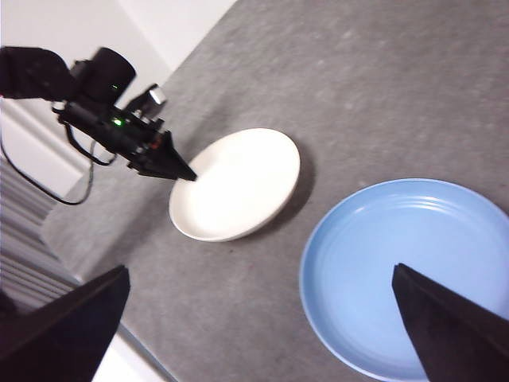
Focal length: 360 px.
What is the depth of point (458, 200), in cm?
35.1
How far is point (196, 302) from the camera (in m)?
0.448
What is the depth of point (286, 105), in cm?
58.3
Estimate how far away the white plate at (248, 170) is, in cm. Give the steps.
Physical size ≈ 19.3 cm
Edge pixels: (178, 228), (293, 142)
Size in the image = √((293 - 178)² + (228 - 142)²) = 144 px
Distance = focal length · physical size / size in the image = 360 · 19.3 / 144 = 48.2 cm
